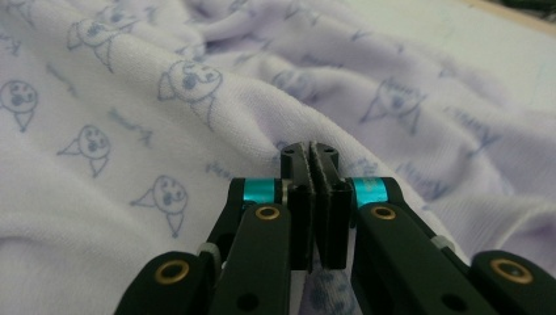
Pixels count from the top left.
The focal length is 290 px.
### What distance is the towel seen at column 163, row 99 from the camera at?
0.126 m

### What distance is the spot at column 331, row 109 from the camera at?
0.140 m

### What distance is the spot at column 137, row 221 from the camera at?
0.108 m

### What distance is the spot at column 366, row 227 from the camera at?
0.065 m

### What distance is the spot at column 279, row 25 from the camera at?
0.179 m

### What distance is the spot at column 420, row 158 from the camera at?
0.123 m

